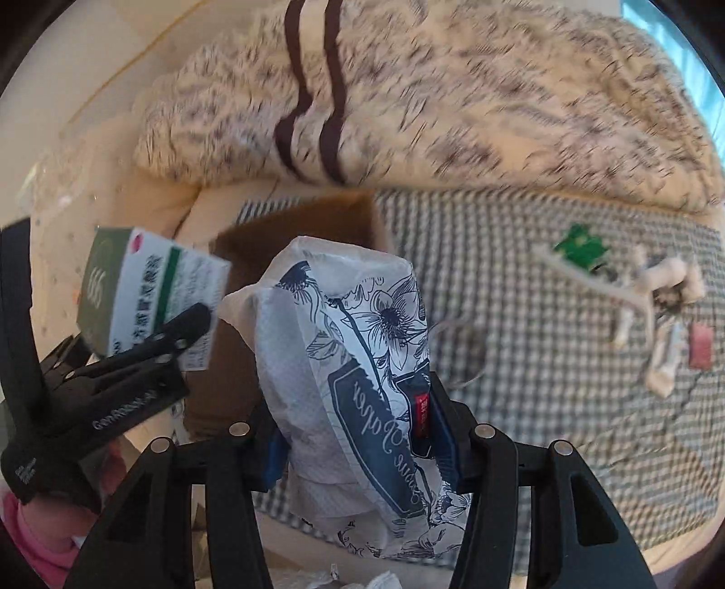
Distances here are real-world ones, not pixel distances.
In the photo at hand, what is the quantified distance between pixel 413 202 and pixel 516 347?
0.250 metres

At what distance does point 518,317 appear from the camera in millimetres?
297

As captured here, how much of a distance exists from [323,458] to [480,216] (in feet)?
1.222

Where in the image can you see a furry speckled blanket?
[453, 100]

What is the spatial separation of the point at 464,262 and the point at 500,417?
0.639 feet

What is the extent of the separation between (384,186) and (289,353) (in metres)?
0.383

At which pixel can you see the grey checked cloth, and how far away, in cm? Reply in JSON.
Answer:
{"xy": [521, 385], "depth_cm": 26.7}

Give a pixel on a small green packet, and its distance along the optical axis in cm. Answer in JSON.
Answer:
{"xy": [580, 247], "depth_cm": 30.0}

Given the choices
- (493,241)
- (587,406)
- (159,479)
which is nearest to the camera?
(159,479)

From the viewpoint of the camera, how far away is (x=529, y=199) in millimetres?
345

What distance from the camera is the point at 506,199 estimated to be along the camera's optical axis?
0.356 meters

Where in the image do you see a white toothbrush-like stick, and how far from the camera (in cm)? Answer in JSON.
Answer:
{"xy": [585, 276], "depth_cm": 28.8}

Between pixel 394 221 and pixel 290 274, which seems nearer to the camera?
pixel 290 274

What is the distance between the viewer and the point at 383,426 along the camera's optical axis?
0.082 m

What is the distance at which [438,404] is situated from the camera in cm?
9.0

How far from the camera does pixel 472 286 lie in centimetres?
32.3

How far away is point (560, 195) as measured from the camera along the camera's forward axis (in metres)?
0.332

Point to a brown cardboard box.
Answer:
[317,227]

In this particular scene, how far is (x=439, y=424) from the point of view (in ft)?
0.274

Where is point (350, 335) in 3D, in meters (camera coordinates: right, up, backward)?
(-0.004, -0.010, -0.084)

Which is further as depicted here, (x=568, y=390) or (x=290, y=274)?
(x=568, y=390)

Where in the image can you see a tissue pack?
[358, 363]

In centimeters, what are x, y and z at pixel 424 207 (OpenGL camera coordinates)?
(9.0, 13.8, -38.3)
